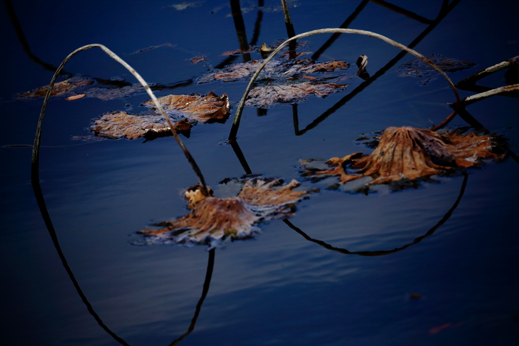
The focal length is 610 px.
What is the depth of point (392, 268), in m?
0.930
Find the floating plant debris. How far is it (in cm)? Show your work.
Position in the image: (410, 155)
Edges: (303, 173), (496, 143)
Apparent size = √((496 − 303)² + (173 − 143)²) = 195 px
True size ≈ 35.0 cm
Depth = focal length × true size ÷ apparent size = 610 × 35.0 ÷ 195 = 109.5 cm
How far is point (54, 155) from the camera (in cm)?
138.3
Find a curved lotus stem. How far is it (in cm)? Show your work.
Position in the image: (344, 31)
Edges: (251, 79), (440, 68)
Apparent size = √((440 − 251)² + (79 − 68)²) = 189 px
True size ≈ 37.0 cm
Depth = focal length × true size ÷ apparent size = 610 × 37.0 ÷ 189 = 119.4 cm
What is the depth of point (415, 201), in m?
1.038
